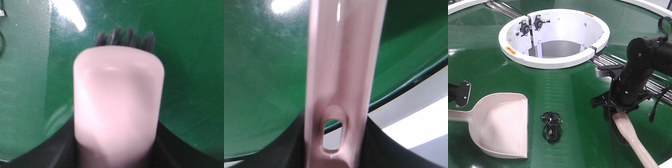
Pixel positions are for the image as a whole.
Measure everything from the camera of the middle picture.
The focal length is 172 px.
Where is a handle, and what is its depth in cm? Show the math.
Position in the image: (342, 70)
Edge pixels: (306, 81), (372, 85)
Span in the image = √((372 − 306)² + (85 − 81)²) = 66 px
Physical span ≈ 3.4 cm
Distance = focal length × physical span ÷ span in the image = 172 × 3.4 ÷ 66 = 8.9 cm
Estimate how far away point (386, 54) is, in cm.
18.0
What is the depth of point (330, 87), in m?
0.090
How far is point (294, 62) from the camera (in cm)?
20.2
